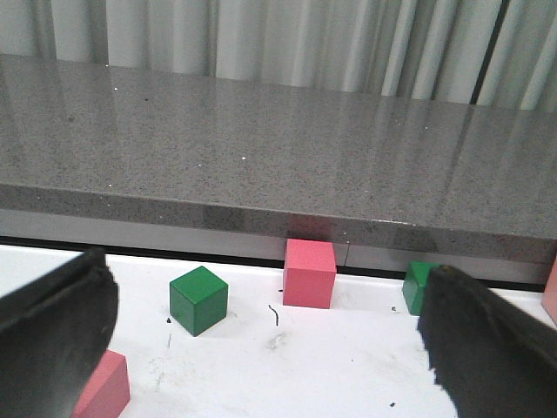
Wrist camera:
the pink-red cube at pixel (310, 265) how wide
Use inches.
~2.4 in
